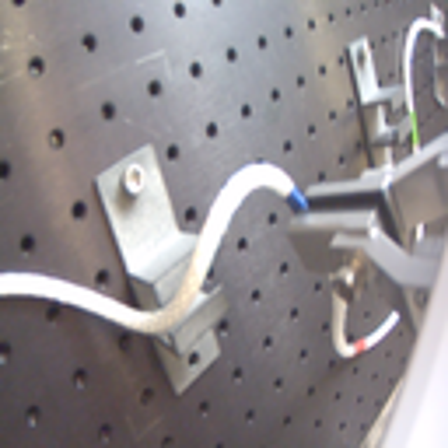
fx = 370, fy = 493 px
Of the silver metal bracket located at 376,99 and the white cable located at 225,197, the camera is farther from the silver metal bracket.
